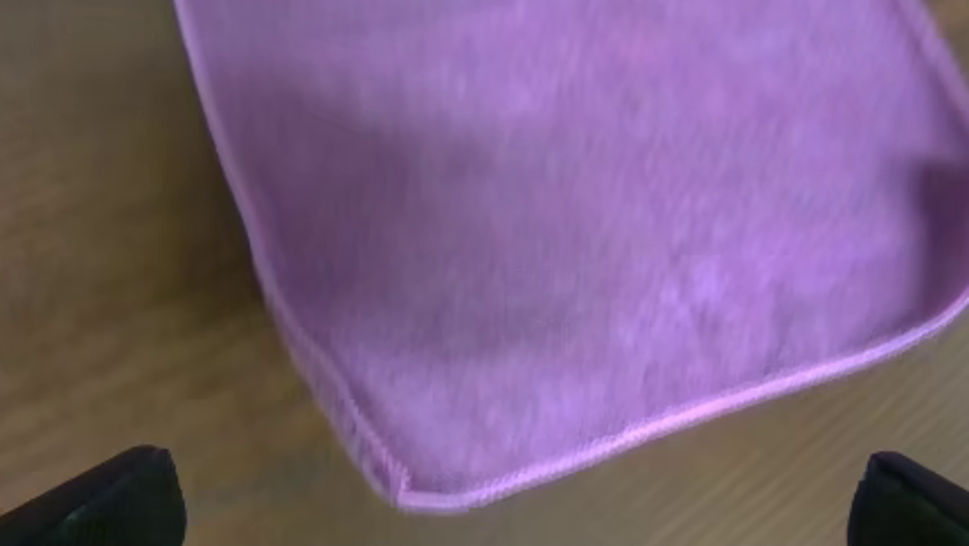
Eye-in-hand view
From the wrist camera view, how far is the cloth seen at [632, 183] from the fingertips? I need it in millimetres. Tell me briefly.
That's about 192 millimeters.
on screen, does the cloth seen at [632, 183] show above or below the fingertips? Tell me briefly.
In the image, the cloth seen at [632, 183] is above the fingertips.
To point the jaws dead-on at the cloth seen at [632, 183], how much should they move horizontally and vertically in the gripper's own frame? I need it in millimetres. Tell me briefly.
Go 45 millimeters right and 33 millimeters down.
